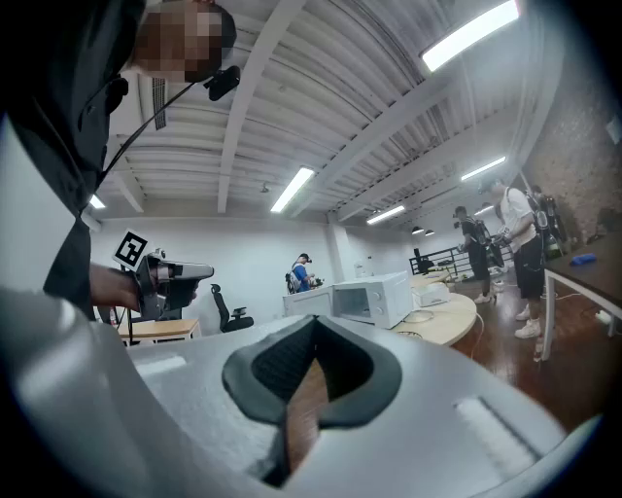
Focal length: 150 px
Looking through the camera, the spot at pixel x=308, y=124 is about 1607 mm away.
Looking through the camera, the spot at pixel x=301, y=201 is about 3191 mm away.
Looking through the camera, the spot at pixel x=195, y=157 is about 1616 mm away.
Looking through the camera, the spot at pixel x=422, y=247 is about 5016 mm away.
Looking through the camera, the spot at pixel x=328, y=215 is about 4442 mm away.
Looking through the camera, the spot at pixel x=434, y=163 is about 2165 mm away.
